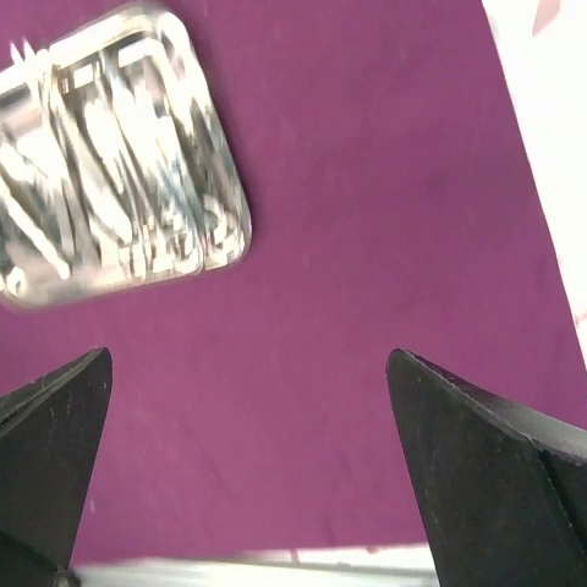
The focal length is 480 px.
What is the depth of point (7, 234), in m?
0.386
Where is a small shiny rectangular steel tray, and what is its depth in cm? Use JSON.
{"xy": [81, 171], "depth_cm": 34.0}
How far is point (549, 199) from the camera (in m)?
0.265
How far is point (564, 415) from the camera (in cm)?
32.1
